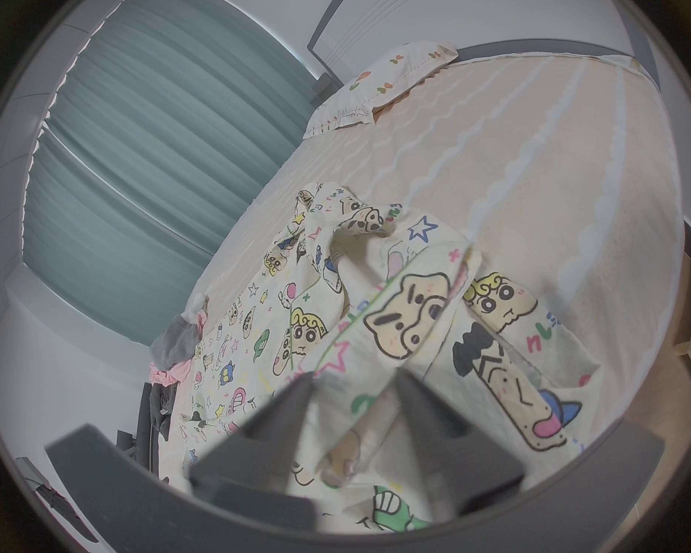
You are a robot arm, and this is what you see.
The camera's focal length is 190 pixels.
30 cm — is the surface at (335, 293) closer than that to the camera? yes
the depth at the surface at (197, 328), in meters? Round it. roughly 0.51 m
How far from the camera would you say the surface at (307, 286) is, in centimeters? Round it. roughly 20 cm
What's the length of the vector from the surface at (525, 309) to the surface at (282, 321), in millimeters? roughly 234 mm
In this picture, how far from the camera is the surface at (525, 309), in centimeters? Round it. roughly 8 cm
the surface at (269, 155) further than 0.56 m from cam yes
